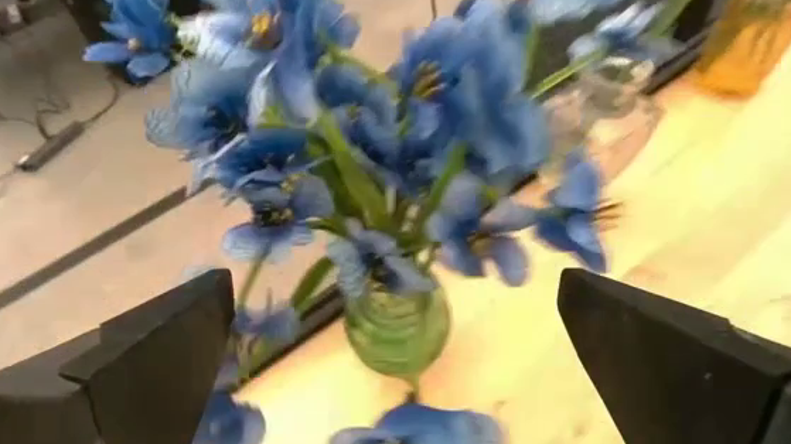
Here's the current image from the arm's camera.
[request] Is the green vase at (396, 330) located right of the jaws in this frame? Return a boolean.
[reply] True
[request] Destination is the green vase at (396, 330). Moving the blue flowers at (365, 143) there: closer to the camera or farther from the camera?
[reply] Farther.
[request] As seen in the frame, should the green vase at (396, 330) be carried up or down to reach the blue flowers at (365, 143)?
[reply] Up.
